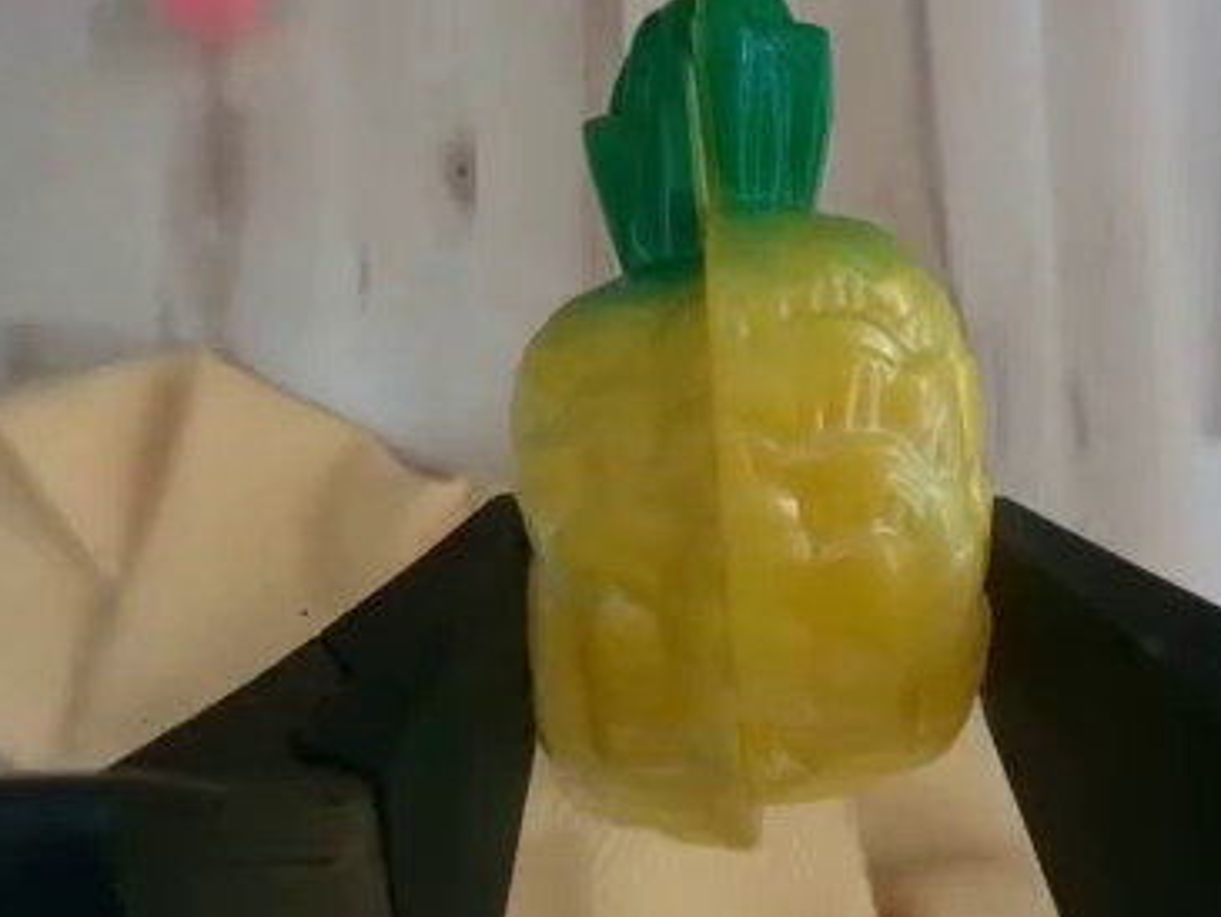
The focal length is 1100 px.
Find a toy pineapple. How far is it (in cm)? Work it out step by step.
Pixel: (744, 409)
Edge pixels: (517, 413), (974, 380)
Size in the image = √((974 − 517)² + (413 − 380)²) = 458 px
True size ≈ 4.0 cm
Depth = focal length × true size ÷ size in the image = 1100 × 4.0 ÷ 458 = 9.6 cm
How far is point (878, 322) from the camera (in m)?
0.092
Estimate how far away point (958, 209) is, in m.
0.335
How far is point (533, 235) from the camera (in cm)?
31.9
